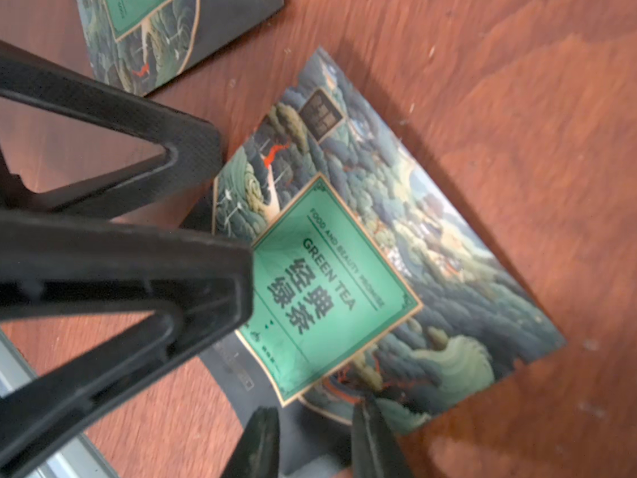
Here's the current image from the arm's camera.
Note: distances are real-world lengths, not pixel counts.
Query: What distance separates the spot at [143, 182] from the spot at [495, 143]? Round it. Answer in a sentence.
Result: It comes to 4 inches.
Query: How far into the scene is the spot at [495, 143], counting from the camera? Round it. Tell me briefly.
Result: 3 inches from the camera.
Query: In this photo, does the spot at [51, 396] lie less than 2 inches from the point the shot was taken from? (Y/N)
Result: N.
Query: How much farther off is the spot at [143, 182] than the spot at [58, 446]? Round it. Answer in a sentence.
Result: The gap is 1 inch.
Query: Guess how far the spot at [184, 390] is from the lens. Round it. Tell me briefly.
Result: 5 inches or so.
